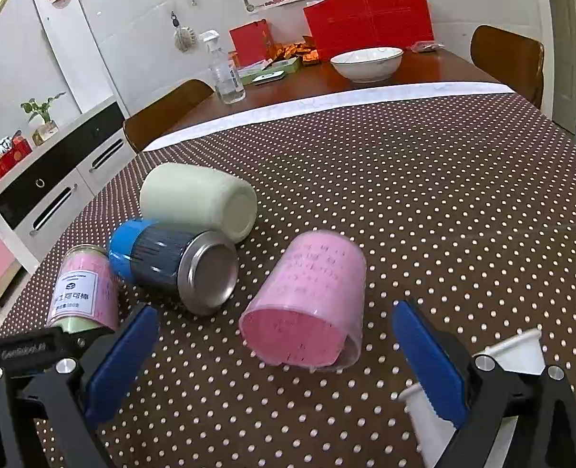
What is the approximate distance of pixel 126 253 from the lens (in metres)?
0.219

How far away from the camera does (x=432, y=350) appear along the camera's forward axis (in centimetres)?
8.2

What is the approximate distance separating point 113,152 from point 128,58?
0.501 metres

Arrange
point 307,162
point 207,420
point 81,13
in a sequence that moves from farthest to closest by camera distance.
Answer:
point 81,13 → point 307,162 → point 207,420

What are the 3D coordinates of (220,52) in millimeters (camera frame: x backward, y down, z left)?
(-656, -476, 174)

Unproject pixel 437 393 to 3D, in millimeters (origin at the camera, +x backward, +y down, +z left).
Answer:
(-74, 51, -47)

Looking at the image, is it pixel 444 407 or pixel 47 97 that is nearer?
pixel 444 407

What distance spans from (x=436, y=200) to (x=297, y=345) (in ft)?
0.580

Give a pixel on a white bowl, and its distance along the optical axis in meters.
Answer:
[366, 62], 0.502 meters

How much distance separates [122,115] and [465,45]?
5.525 ft

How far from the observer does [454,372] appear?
6.9cm

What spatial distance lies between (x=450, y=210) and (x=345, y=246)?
12.5 cm

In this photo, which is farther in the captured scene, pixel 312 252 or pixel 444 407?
pixel 312 252

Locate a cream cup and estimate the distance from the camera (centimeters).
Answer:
(197, 200), 24.3 centimeters

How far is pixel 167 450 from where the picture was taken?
14.3 cm

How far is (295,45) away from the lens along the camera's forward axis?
95.3cm

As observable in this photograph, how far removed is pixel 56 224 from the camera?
0.973m

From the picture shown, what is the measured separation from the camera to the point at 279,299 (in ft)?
0.462

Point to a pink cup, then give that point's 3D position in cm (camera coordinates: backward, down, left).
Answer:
(307, 298), at (-13.9, 3.1, -0.9)

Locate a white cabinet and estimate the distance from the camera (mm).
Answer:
(59,192), 988 mm

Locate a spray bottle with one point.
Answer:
(225, 74)

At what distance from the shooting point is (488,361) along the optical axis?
0.068 meters

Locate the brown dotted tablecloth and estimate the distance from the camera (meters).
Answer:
(416,192), 0.259 meters
